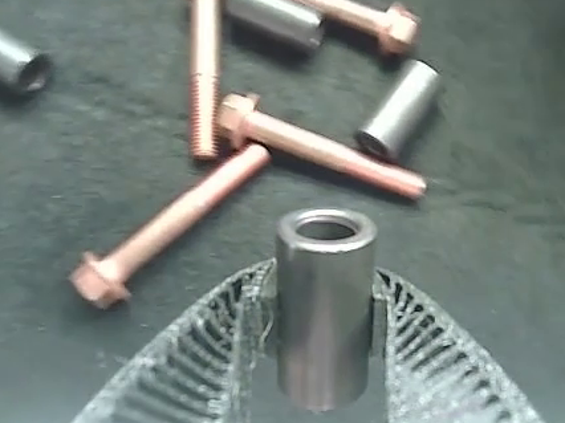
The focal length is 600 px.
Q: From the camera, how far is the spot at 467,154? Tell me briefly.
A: The distance between the lens and the spot at 467,154 is 21.8cm.
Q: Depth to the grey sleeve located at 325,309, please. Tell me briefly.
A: Relative to the camera, the grey sleeve located at 325,309 sits at a depth of 11.2cm.
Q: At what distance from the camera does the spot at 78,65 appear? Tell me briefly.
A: The depth of the spot at 78,65 is 23.5cm.
